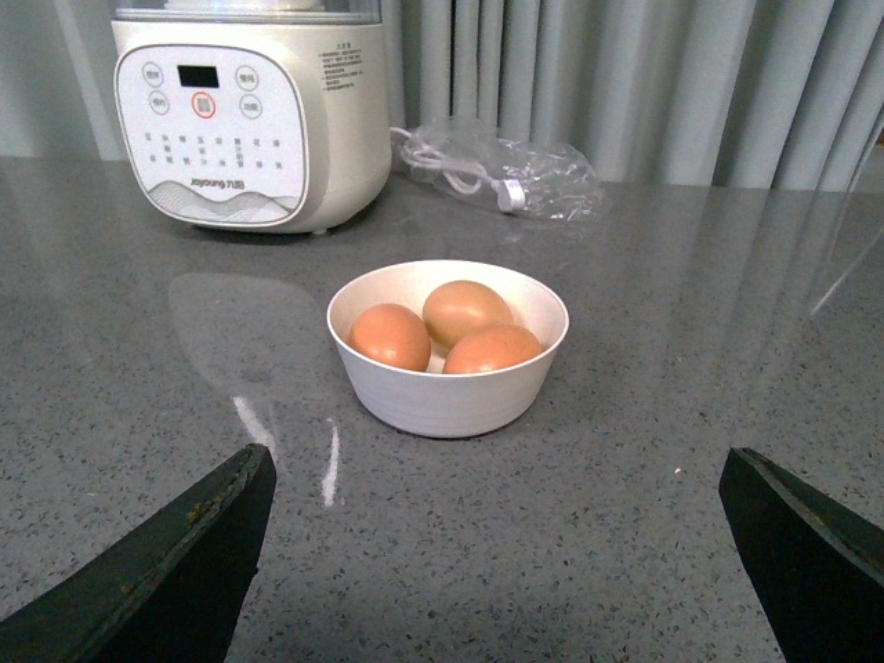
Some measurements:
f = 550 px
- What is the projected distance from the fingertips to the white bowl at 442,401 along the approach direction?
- 0.115m forward.
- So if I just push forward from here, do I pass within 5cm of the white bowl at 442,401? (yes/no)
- No.
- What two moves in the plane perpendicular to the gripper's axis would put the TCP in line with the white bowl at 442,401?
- 0.009m left; 0.072m down.
